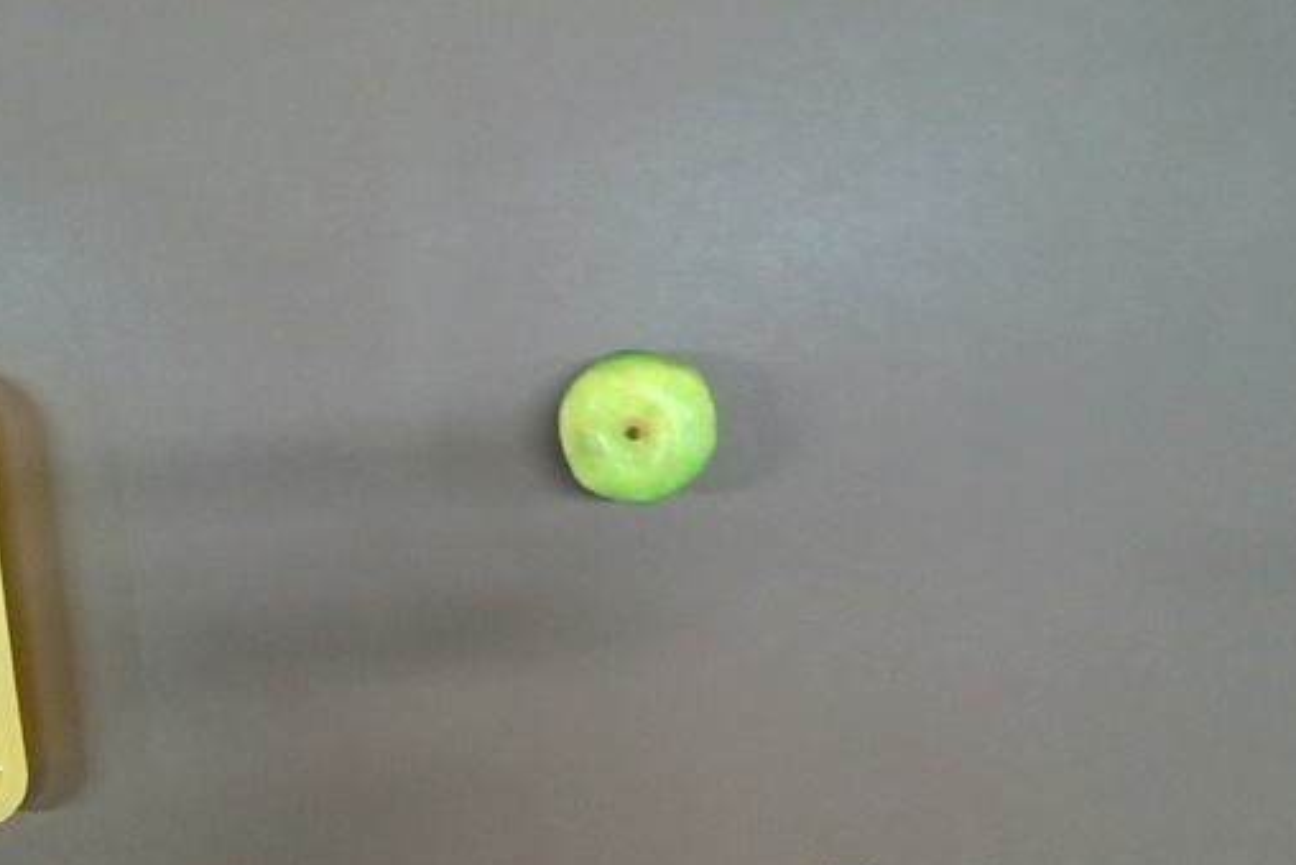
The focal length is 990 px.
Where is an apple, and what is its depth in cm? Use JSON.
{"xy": [636, 412], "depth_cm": 48.0}
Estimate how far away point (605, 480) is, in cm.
49.3
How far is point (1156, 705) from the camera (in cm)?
56.8
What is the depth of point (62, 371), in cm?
54.2
